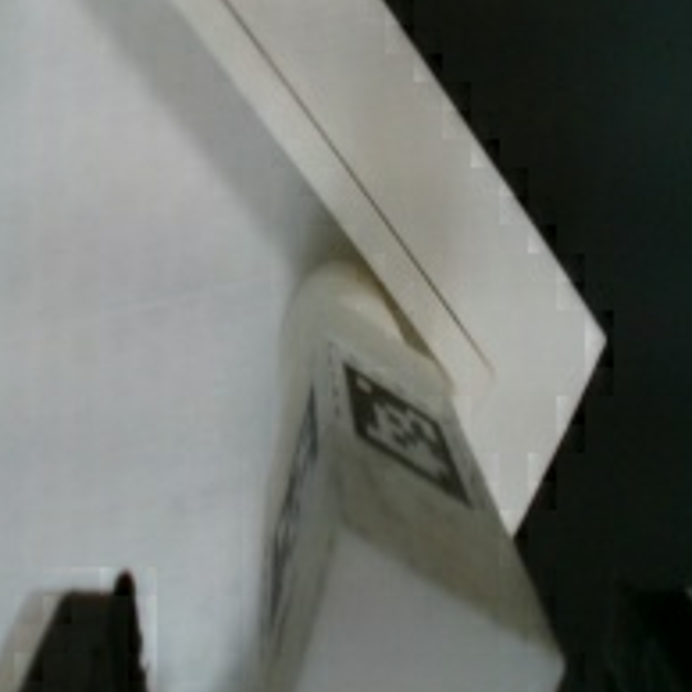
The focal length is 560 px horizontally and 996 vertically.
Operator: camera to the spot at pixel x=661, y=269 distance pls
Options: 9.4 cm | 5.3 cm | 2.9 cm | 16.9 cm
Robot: 16.9 cm
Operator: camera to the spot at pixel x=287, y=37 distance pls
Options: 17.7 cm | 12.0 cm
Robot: 12.0 cm
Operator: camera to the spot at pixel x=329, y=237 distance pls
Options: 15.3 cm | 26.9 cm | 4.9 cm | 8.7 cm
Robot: 15.3 cm
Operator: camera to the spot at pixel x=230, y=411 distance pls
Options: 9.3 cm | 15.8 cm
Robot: 15.8 cm
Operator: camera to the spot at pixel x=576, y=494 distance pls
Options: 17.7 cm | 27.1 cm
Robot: 17.7 cm
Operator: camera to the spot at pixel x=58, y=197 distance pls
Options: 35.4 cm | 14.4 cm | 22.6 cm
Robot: 14.4 cm
